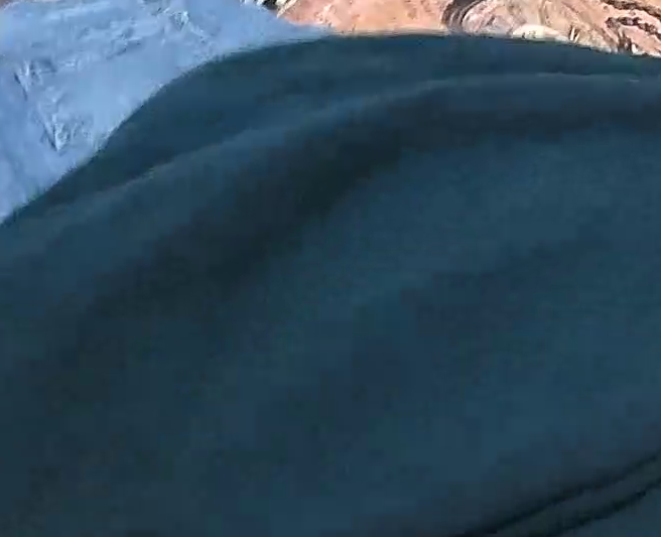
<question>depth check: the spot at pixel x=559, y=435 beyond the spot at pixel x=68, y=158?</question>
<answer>No.</answer>
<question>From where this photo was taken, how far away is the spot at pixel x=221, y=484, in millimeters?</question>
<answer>114 millimetres.</answer>
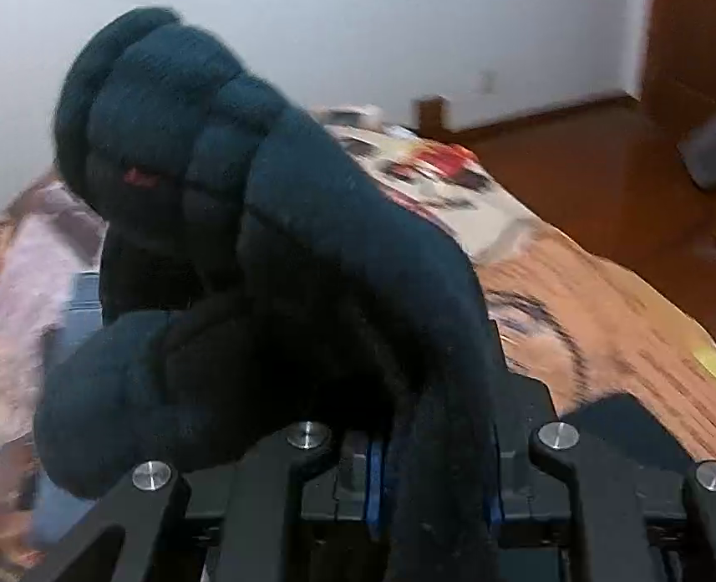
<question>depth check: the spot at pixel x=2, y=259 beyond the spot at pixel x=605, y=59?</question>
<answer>No.</answer>
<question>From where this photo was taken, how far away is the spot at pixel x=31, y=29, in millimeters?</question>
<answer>1077 millimetres.</answer>
